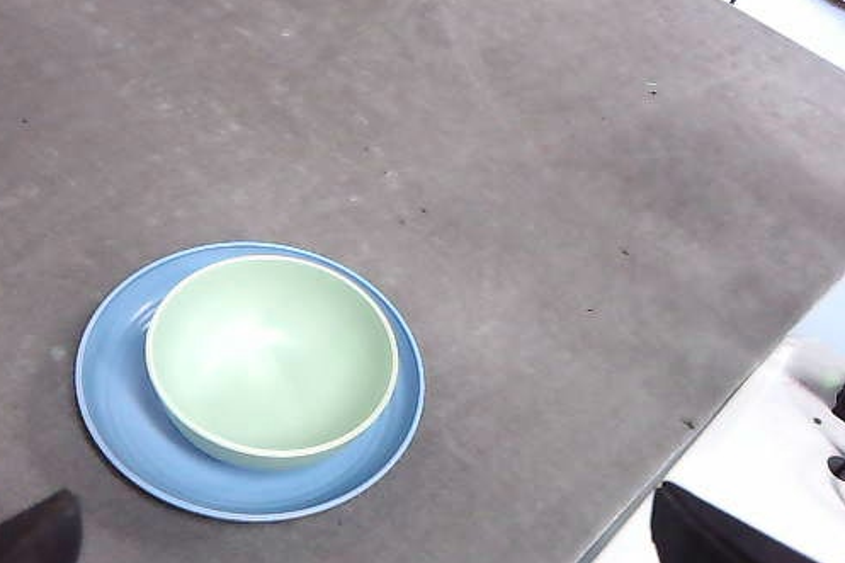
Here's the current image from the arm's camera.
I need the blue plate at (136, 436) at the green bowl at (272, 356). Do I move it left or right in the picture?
Right.
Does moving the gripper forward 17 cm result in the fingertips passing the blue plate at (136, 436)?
No.
